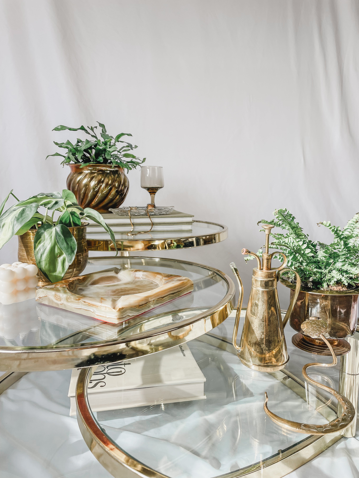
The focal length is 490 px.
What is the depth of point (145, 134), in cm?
163.5
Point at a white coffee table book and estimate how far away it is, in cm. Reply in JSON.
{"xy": [143, 382], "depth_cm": 89.4}
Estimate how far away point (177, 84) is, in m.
1.63
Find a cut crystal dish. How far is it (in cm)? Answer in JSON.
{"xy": [141, 211], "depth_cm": 120.5}
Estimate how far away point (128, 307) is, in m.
0.78
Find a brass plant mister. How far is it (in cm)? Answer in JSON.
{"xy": [263, 314], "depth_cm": 84.6}
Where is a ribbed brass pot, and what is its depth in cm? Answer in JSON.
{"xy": [73, 267], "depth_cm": 92.6}
